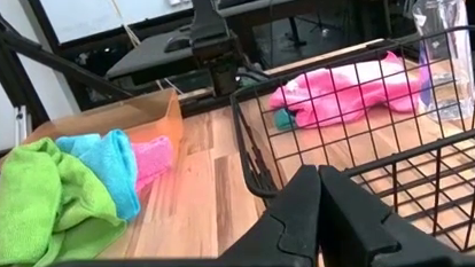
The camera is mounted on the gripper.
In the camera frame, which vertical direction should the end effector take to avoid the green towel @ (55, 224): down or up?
up
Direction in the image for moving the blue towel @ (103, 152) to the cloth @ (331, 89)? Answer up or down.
up
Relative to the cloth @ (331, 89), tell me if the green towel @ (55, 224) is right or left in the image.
left
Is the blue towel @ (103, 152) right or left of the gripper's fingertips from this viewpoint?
left
